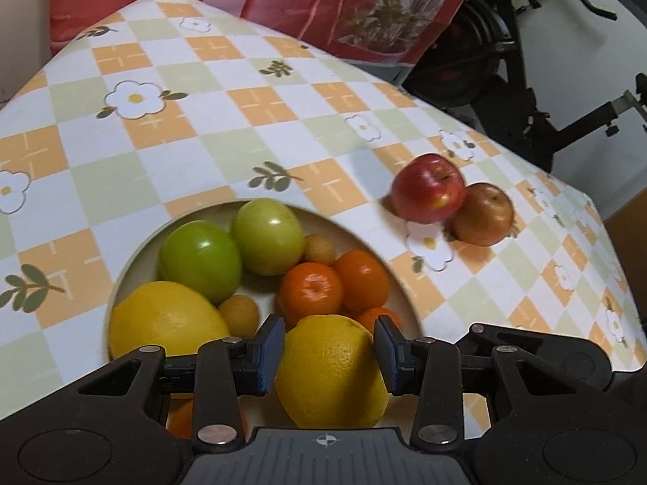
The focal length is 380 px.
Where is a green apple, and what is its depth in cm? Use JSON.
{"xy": [199, 255], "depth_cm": 18.7}
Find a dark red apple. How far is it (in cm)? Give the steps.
Position in the image: (428, 190)
Edges: (403, 168), (451, 215)
Size in pixels = √((451 - 403)² + (215 - 168)²) = 67 px
True size ≈ 5.8 cm
Depth = focal length × true size / size in pixels = 380 × 5.8 / 67 = 32.9 cm
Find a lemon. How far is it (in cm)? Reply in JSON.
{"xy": [166, 314], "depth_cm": 15.0}
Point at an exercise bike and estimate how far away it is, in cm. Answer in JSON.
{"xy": [458, 70], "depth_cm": 128.6}
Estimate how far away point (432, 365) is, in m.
0.090
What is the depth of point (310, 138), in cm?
34.8
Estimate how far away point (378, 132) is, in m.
0.405
